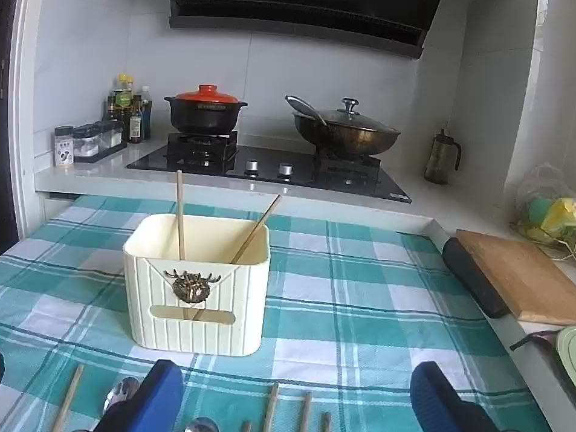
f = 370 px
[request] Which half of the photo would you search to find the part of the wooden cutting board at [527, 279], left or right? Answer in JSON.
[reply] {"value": "right"}
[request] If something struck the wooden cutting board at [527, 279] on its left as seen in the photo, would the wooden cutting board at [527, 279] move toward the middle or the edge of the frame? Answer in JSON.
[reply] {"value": "the edge"}
